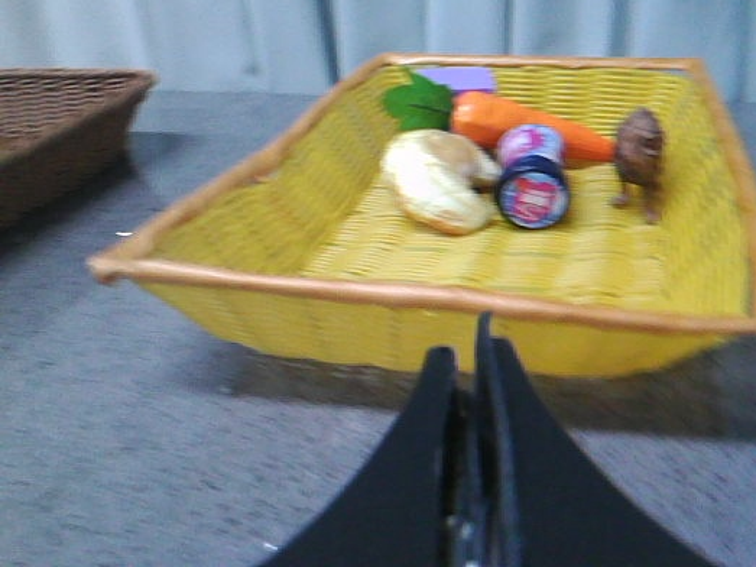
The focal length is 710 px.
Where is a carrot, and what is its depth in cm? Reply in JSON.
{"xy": [483, 117], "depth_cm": 52.1}
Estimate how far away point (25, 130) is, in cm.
66.3
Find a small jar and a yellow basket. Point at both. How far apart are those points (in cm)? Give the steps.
Small jar: at (531, 191), depth ≈ 45.5 cm
Yellow basket: at (294, 256), depth ≈ 43.0 cm
Offset across the image ≈ 15.1 cm
Depth offset = 45.5 − 43.0 = 2.5 cm
Straight-line distance = √(offset across the image² + depth offset²) = √(15.1² + 2.5²) = 15.3 cm
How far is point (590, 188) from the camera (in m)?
0.523
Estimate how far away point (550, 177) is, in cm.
45.1
